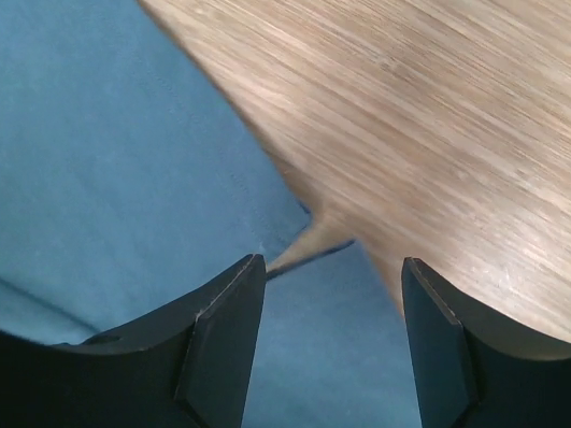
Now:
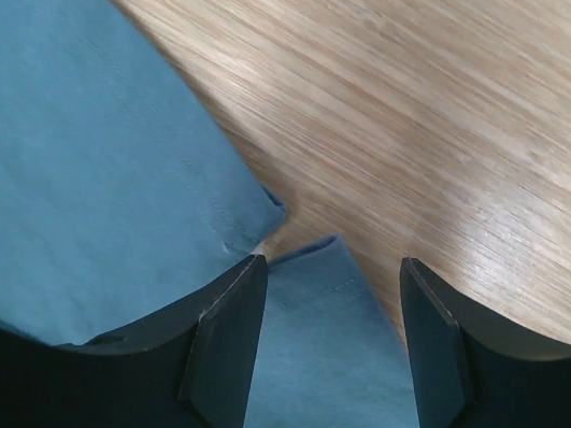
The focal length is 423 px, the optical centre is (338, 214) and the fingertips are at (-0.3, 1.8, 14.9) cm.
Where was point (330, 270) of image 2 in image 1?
[348, 269]
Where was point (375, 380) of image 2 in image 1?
[387, 367]
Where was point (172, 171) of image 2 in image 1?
[220, 183]
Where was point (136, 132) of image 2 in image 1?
[191, 151]
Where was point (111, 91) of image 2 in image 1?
[173, 118]
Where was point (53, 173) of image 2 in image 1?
[119, 184]
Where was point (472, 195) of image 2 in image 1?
[470, 206]
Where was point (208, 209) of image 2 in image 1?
[249, 215]
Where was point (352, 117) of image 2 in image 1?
[369, 141]
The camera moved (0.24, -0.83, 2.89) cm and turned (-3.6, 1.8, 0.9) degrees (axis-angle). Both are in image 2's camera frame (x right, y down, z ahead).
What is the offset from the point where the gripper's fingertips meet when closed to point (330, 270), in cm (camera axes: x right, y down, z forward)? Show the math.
Same point in image 1: (348, 269)
Lens distortion: small
Corrected for the turn = (348, 269) rotated by (3.6, -1.8, -0.9) degrees = (335, 242)
Shift in y = 242 - 270 = -28 px
Pixels from centre = 242 - 214 = 28 px
Depth = (focal length * move down - pixels from centre * move ahead) / shift = (423 * (-0.83) - 28 * 2.89) / (-28) = (-351.09 - 80.92) / (-28) = -432.01 / (-28) = 15.4 cm
Right of the camera = (x - centre x) * depth / focal length = (330 - 338) * 15.4 / 423 = -0.3 cm
Down from the camera = (y - centre y) * depth / focal length = (270 - 214) * 15.4 / 423 = 2.0 cm
From the fingertips = (right, down, depth) - fingertips = (-0.3, 2.0, 15.4) - (-0.3, 1.8, 14.9) = (0.0, 0.2, 0.5) cm
Between the fingers? yes
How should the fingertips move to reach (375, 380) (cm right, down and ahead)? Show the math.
Same point in image 1: (387, 367)
Lens distortion: small
Corrected for the turn = (387, 367) rotated by (3.6, -1.8, -0.9) degrees = (375, 336)
Shift in y = 336 - 380 = -44 px
Pixels from centre = 336 - 214 = 122 px
Depth = (focal length * move down - pixels from centre * move ahead) / shift = (423 * (-0.83) - 122 * 2.89) / (-44) = (-351.09 - 352.58) / (-44) = -703.67 / (-44) = 16.0 cm
Right of the camera = (x - centre x) * depth / focal length = (375 - 338) * 16.0 / 423 = 1.4 cm
Down from the camera = (y - centre y) * depth / focal length = (380 - 214) * 16.0 / 423 = 6.3 cm
From the fingertips = (right, down, depth) - fingertips = (1.4, 6.3, 16.0) - (-0.3, 1.8, 14.9) = (1.7, 4.5, 1.1) cm
Between the fingers? no
